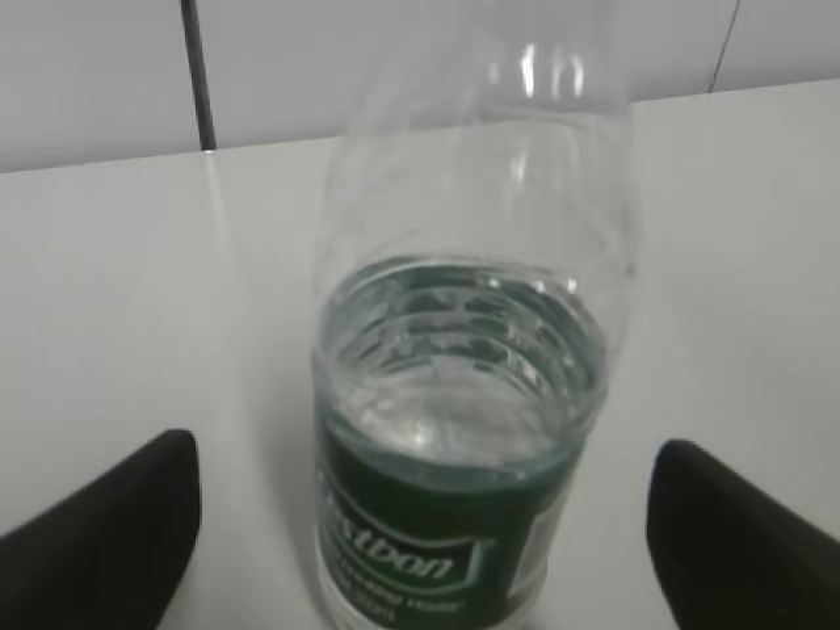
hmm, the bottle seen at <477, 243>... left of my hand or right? right
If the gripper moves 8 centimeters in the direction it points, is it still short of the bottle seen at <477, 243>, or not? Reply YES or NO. YES.
